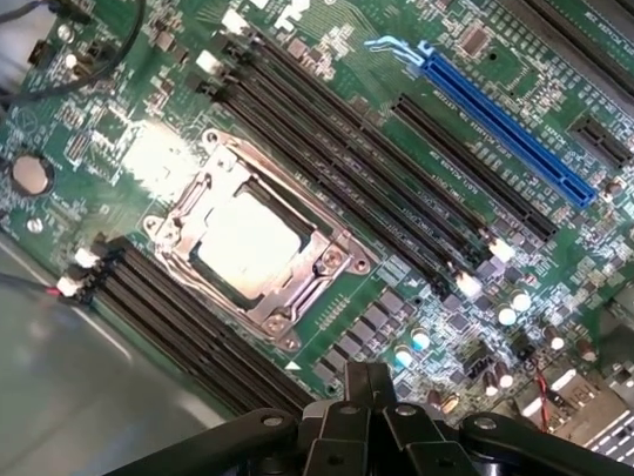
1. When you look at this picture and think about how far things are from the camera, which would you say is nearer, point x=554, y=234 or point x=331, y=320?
Looking at point x=554, y=234 and point x=331, y=320, the camera sits closer to point x=554, y=234.
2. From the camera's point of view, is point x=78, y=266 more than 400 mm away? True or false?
False.
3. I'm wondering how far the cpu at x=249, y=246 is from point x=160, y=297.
Point x=160, y=297 and the cpu at x=249, y=246 are 60 mm apart.
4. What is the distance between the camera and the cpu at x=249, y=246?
In camera coordinates, the cpu at x=249, y=246 has a depth of 226 mm.
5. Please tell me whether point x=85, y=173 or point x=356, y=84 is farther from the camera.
Comparing point x=356, y=84 and point x=85, y=173, the more distant object is point x=85, y=173.
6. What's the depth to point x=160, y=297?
The depth of point x=160, y=297 is 245 mm.
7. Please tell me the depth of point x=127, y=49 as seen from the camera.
Measured from the camera, point x=127, y=49 is 214 mm away.
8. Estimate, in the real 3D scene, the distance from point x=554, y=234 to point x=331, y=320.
The distance of point x=554, y=234 from point x=331, y=320 is about 110 mm.
